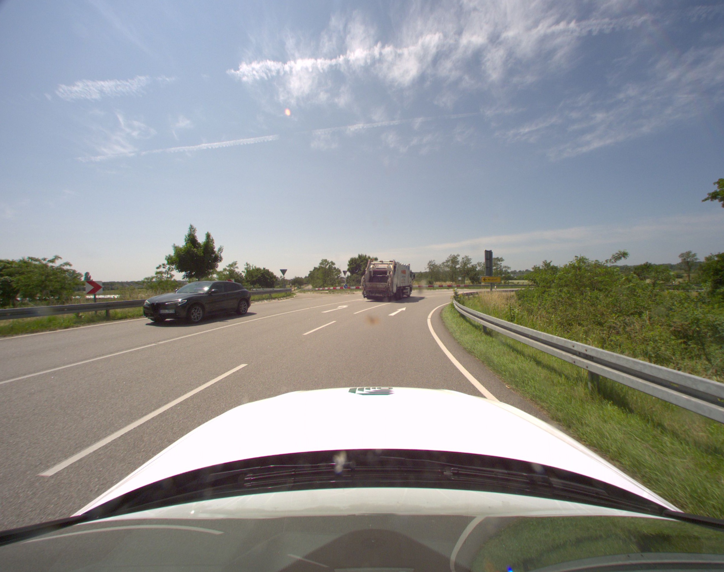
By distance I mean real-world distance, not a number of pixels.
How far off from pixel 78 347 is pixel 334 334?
6.21 metres

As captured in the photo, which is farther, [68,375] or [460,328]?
[460,328]

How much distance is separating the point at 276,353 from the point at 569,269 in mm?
14411

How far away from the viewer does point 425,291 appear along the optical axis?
41.9m

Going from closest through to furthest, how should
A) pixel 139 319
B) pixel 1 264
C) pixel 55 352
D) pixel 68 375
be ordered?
pixel 68 375, pixel 55 352, pixel 139 319, pixel 1 264

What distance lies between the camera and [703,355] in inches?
179

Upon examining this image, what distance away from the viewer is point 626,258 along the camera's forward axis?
11205mm

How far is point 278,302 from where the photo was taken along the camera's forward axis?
68.9ft

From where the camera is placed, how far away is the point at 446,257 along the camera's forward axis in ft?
204

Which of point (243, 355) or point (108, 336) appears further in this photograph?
point (108, 336)

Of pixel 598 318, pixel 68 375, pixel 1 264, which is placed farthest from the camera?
pixel 1 264

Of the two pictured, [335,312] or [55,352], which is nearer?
[55,352]

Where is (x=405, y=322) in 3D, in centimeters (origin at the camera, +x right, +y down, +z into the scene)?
(155, 151, 1082)

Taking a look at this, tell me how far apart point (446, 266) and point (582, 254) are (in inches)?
1980

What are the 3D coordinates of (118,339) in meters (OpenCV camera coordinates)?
(-7.00, 1.52, 7.61)

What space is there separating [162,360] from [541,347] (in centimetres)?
703

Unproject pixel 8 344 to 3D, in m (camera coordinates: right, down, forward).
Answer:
(-8.98, 1.50, 6.79)

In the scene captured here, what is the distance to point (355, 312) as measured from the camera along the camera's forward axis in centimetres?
1431

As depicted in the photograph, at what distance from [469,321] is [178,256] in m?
26.1

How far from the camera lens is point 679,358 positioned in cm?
528

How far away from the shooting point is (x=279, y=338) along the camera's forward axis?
25.3ft

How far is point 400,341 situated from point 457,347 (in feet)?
4.71

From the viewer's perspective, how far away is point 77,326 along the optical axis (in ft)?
30.5
